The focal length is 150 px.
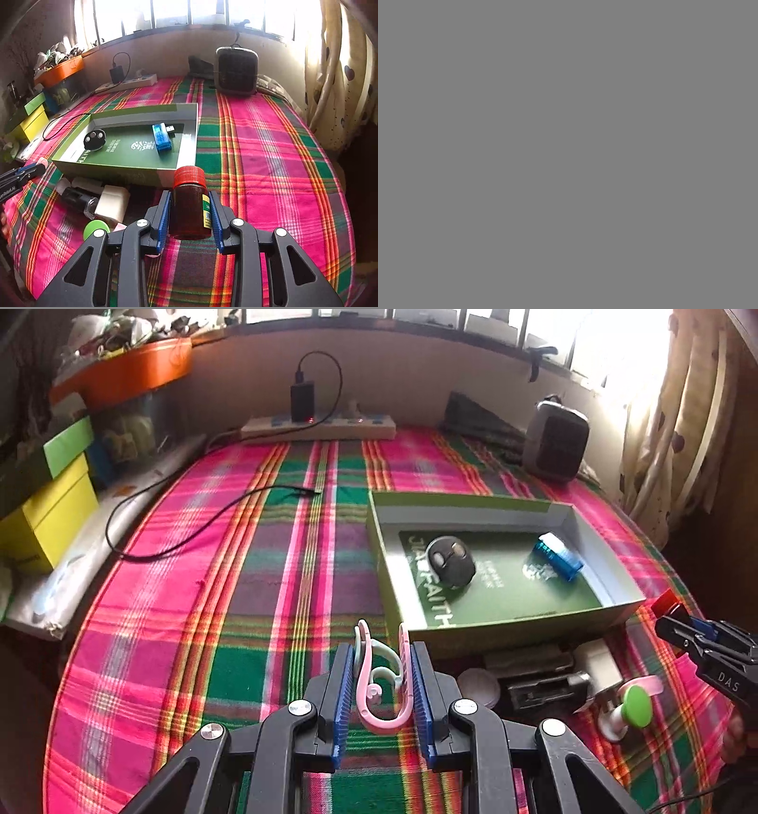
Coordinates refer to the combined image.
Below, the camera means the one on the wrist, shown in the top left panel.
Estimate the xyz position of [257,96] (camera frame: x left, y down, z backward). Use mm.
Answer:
(-204, -185, -365)

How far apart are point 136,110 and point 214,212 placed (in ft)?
0.794

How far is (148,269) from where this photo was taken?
0.106m

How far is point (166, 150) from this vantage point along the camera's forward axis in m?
0.215

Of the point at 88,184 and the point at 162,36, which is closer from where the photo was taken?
the point at 88,184

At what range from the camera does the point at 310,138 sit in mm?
223

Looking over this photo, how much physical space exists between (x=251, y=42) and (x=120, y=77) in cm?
51.3

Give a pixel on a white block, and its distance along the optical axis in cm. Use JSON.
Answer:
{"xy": [113, 204], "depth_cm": 13.7}

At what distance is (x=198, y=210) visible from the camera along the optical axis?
3.81 inches

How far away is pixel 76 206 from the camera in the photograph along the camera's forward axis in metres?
0.133

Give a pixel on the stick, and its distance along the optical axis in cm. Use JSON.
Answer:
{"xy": [161, 139], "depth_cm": 20.8}

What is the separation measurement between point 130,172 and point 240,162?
0.144m

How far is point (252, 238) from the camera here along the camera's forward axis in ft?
0.206

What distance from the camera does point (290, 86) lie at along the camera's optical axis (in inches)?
17.14

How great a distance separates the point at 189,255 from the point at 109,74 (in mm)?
718

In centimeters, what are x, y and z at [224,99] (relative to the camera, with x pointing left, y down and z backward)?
(-9.1, -14.8, -33.5)

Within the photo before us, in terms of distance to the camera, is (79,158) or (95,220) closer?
(95,220)

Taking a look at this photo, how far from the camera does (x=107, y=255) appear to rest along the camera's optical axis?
0.185 feet

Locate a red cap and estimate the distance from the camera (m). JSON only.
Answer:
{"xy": [190, 177], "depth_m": 0.114}

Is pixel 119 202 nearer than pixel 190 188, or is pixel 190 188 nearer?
pixel 190 188

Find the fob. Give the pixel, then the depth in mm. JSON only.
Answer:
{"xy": [94, 140], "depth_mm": 221}
